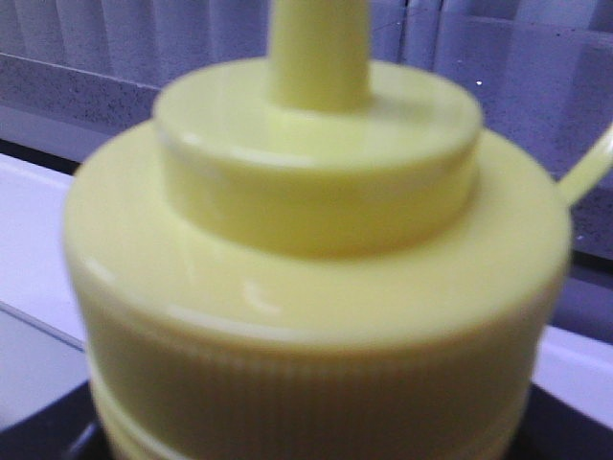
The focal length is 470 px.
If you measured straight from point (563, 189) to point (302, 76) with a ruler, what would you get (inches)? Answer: 4
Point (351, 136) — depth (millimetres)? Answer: 61
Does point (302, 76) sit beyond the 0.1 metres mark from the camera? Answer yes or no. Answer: no
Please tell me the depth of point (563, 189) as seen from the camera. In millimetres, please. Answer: 125
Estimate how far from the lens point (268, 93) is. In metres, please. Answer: 0.07
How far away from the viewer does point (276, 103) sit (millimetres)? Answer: 67
